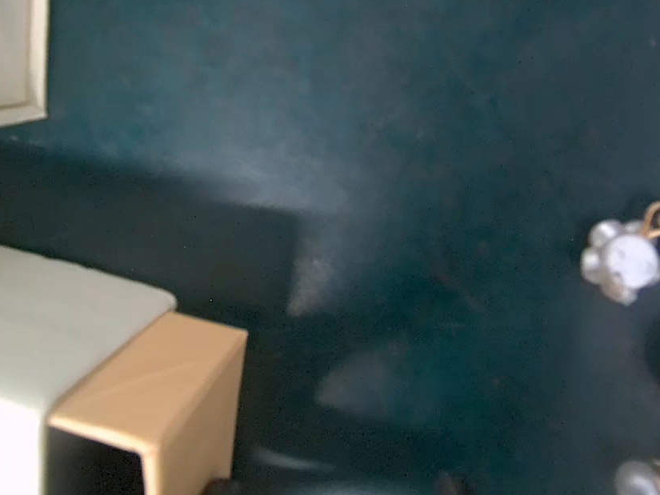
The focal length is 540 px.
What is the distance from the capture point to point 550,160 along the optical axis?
0.088m

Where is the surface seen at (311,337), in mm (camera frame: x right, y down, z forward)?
(-4, 16, 103)

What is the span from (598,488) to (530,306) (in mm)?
35

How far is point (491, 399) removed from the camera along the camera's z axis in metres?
0.101

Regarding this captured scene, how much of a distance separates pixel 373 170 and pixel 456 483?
51 mm

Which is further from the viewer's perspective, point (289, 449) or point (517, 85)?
point (289, 449)

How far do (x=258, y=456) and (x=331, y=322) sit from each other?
33 mm

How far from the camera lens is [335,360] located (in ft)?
0.341

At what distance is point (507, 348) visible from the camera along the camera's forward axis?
0.098 meters

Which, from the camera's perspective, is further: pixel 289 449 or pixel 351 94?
pixel 289 449

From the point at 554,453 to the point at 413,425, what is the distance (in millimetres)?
25

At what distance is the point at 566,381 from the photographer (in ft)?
0.320

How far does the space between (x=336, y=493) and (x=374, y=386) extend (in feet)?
0.079

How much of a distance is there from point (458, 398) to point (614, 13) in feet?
0.214

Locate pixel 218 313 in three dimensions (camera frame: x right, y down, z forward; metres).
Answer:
(-0.022, 0.012, 0.105)

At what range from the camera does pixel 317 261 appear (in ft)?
0.324

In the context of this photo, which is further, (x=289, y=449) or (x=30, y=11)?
(x=289, y=449)

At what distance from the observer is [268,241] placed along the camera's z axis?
9.9cm

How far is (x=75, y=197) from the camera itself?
103mm

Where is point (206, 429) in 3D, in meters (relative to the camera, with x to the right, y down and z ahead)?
(-0.020, 0.027, 0.089)

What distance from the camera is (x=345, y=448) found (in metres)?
0.109
